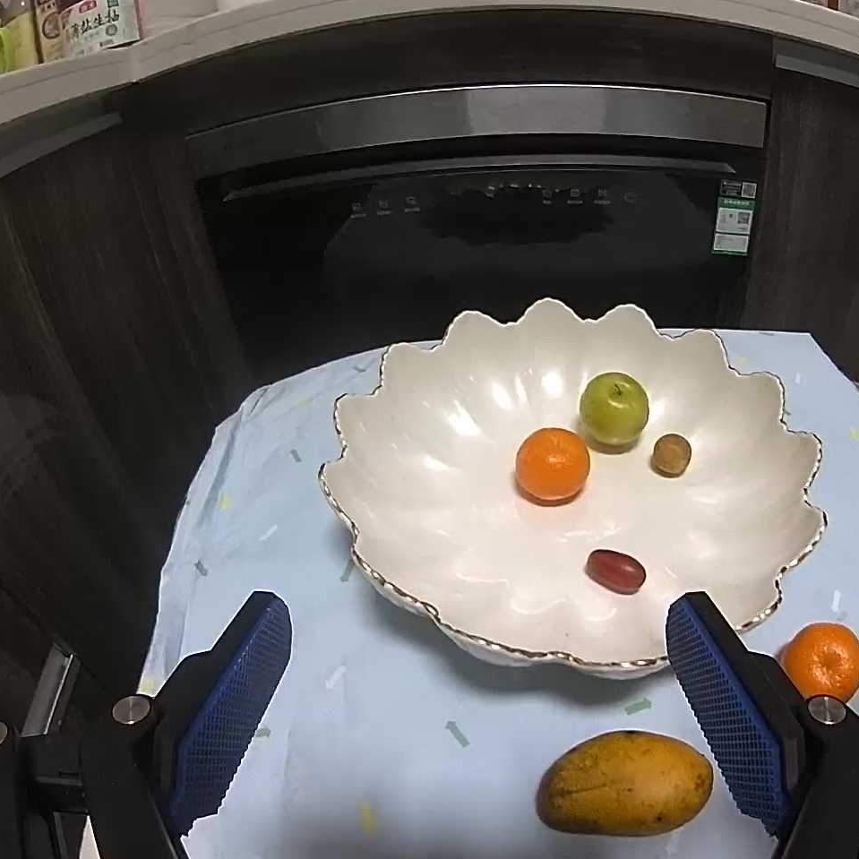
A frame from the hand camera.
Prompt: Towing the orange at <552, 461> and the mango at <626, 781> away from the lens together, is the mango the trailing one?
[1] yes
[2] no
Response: [1] yes

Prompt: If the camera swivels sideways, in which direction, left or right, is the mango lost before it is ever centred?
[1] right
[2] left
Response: [2] left

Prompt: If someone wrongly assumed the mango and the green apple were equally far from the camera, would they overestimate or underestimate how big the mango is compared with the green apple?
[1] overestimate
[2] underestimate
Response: [1] overestimate

